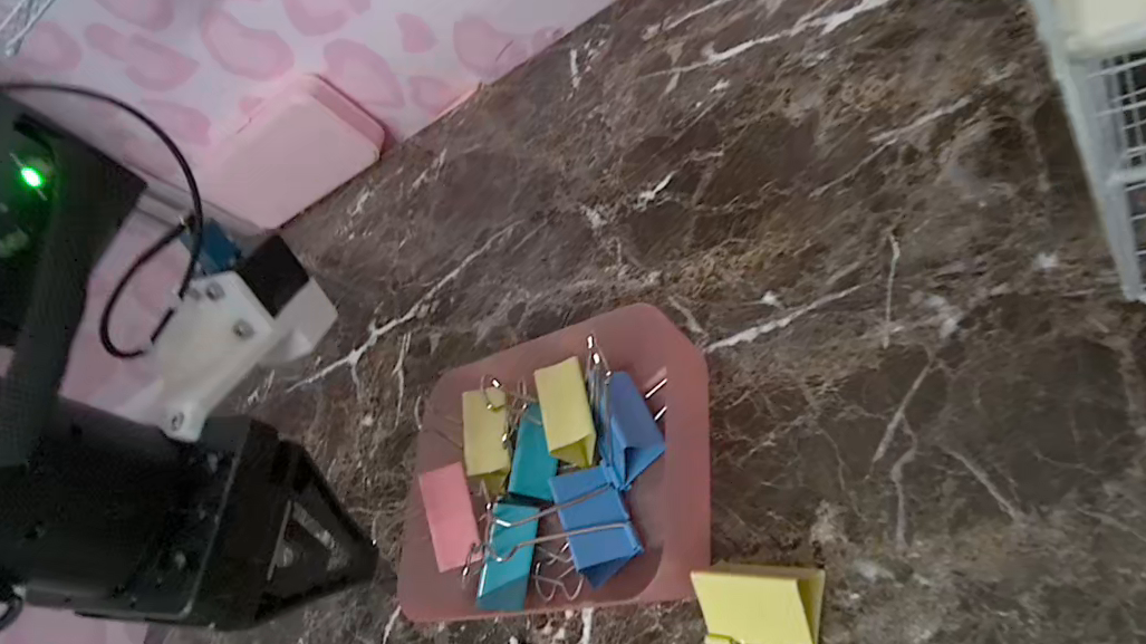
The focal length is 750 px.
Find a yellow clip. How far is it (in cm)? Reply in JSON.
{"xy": [761, 605], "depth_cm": 30.0}
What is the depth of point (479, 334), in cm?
51.0
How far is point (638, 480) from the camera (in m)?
0.379
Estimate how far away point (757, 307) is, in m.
0.375
